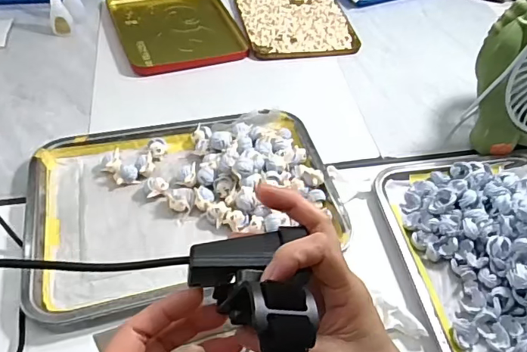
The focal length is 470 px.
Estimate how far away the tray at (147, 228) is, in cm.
55.6
